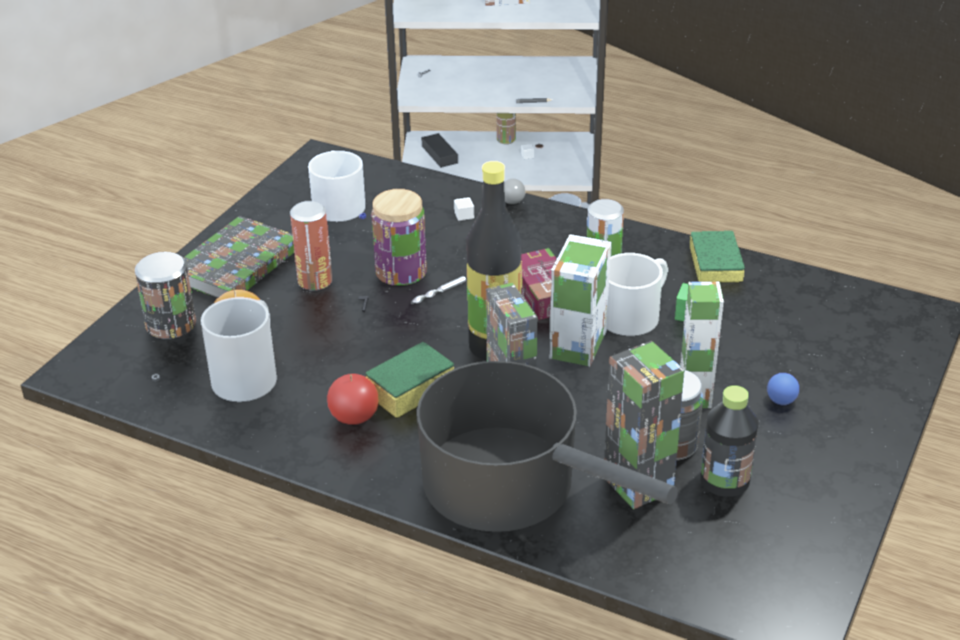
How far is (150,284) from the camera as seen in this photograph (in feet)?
6.635

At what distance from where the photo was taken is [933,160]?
409.1 cm

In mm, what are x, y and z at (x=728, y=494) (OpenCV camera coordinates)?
(317, 223, 1806)

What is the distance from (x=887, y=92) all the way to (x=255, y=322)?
105.51 inches

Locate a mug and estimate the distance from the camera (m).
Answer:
[637, 301], 2.042 m

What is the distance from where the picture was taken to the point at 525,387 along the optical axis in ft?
6.111

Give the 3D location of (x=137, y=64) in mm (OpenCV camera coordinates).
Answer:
(-1117, -834, 4611)

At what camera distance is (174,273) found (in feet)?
6.655

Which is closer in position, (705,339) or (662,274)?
(705,339)

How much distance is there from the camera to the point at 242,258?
2211mm

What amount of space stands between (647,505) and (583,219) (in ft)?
2.193

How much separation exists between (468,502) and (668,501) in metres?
0.262

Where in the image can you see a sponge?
[407,377]

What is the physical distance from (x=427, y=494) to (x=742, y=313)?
0.603 meters

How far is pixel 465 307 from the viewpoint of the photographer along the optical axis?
7.018 feet

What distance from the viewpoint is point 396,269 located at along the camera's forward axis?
216.0 centimetres

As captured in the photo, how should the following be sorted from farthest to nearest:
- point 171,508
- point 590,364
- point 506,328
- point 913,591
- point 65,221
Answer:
point 65,221 > point 171,508 > point 913,591 > point 590,364 > point 506,328

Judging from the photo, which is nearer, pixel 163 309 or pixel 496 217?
pixel 496 217

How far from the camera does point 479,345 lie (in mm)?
2026
